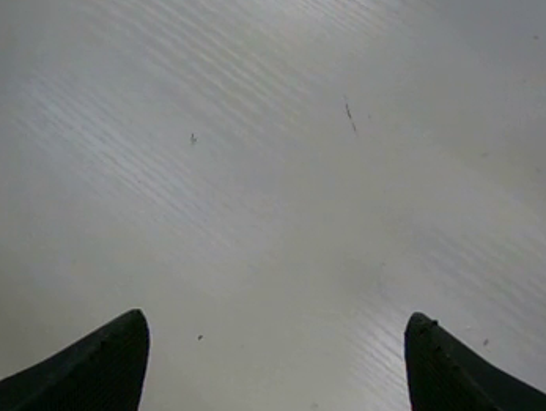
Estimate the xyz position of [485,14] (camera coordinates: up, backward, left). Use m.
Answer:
(0.073, -0.239, -0.082)

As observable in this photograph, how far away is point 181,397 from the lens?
31.7 cm

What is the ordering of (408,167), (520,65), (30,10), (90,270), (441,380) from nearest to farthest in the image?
(441,380) < (520,65) < (408,167) < (30,10) < (90,270)

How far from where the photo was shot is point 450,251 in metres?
0.26

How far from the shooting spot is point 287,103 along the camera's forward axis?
26.8 centimetres

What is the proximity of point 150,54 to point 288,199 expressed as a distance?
8.8 centimetres

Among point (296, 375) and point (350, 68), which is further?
point (296, 375)

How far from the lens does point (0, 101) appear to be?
0.31 metres

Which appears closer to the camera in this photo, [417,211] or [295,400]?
[417,211]

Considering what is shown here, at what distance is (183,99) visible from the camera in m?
0.28

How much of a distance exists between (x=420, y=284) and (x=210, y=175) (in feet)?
0.35

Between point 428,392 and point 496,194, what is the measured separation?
0.504 feet

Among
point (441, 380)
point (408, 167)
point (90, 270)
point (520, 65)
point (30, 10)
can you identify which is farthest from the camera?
point (90, 270)

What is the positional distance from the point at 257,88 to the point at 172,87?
0.04 meters

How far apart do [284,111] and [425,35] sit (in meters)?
0.07

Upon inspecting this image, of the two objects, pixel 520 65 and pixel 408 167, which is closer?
pixel 520 65

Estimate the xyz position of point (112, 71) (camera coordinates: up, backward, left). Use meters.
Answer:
(0.060, -0.287, 0.072)

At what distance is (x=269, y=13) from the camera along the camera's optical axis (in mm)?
262

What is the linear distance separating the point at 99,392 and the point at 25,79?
8.86 inches

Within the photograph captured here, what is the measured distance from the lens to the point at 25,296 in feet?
1.08

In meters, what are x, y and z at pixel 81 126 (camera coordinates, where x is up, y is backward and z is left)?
(0.037, -0.297, 0.090)

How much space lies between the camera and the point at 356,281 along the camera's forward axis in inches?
10.89

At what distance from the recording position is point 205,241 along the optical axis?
292 millimetres
